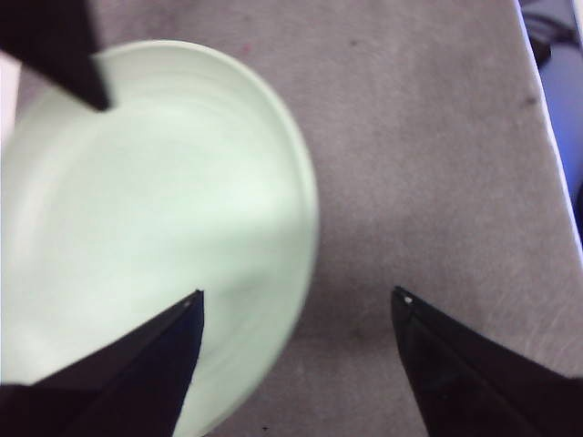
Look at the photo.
<question>Where in the image do you see a green plate, and how far from the camera (in mm)?</question>
<answer>[155, 210], 231mm</answer>
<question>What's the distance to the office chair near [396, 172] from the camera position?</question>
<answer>I can't answer that: there isn't an office chair in the photo.</answer>
